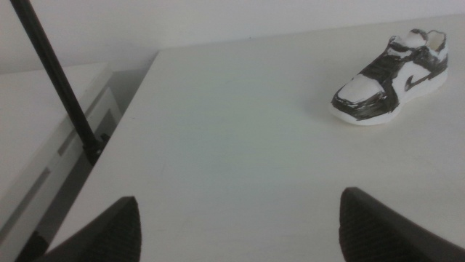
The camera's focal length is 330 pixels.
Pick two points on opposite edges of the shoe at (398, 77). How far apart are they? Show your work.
Actual size ≈ 15.1 cm
Endpoints: (353, 124), (443, 33)
Size in pixels = √((443 - 353)² + (124 - 33)²) = 128 px
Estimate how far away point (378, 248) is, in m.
0.093
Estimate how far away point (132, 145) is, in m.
0.408
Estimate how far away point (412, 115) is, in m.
0.368
